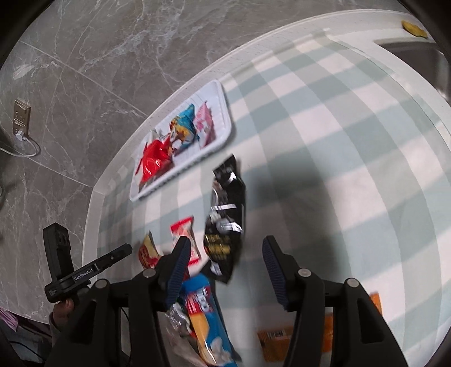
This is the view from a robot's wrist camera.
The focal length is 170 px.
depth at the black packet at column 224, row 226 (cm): 18.4
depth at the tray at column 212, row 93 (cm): 32.6
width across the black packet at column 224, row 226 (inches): 1.6
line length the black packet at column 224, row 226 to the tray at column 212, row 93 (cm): 29.0
